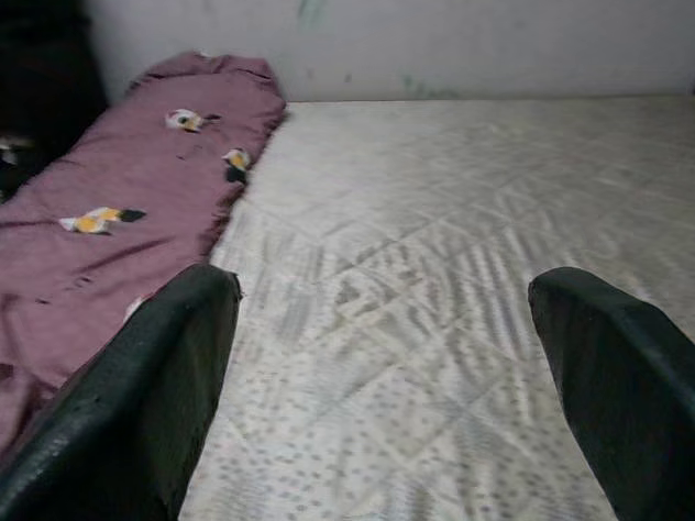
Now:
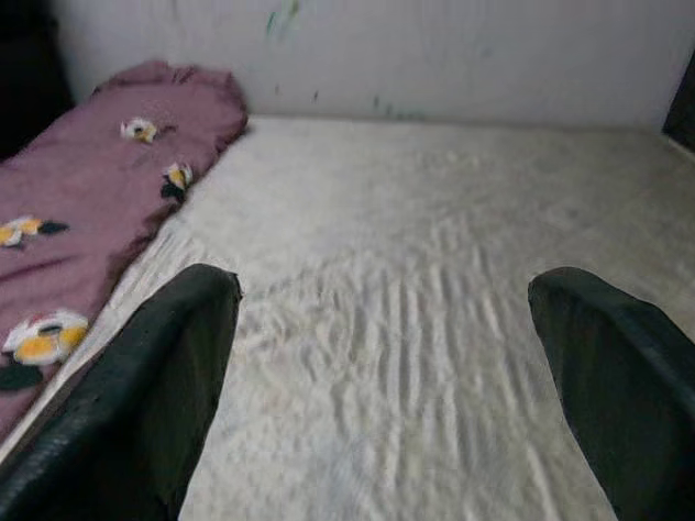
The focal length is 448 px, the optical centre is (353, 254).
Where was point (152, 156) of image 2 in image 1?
[205, 144]
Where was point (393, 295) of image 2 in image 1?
[477, 257]
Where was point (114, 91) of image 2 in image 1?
[153, 84]
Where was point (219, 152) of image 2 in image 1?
[267, 137]
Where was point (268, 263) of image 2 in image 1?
[348, 235]
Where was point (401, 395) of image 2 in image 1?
[513, 344]
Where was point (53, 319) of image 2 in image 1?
hidden
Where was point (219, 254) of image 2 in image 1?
[297, 231]
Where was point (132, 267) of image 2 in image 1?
[217, 247]
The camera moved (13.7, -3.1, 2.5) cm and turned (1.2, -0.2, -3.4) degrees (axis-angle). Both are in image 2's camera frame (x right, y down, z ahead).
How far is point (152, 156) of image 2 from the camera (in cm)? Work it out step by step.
Match in image 1: (205, 144)
Lens distortion: small
Corrected for the turn = (205, 144) rotated by (-1.2, 0.2, 3.4) degrees = (214, 146)
Disparity in x = 214 - 152 = 62 px
Pixels from centre = 214 - 353 = -139 px
Depth = (focal length × move right - pixels from centre × move ahead) / disparity = (448 × 13.7 - (-139) × 2.5) / 62 = (6137.6 - (-347.5)) / 62 = 6485.1 / 62 = 104.6 cm
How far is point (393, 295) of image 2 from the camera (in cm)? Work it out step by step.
Match in image 1: (477, 257)
Lens distortion: small
Corrected for the turn = (477, 257) rotated by (-1.2, 0.2, 3.4) degrees = (478, 274)
Disparity in x = 478 - 393 = 85 px
Pixels from centre = 478 - 353 = 125 px
Depth = (focal length × move right - pixels from centre × move ahead) / disparity = (448 × 13.7 - 125 × 2.5) / 85 = (6137.6 - 312.5) / 85 = 5825.1 / 85 = 68.5 cm
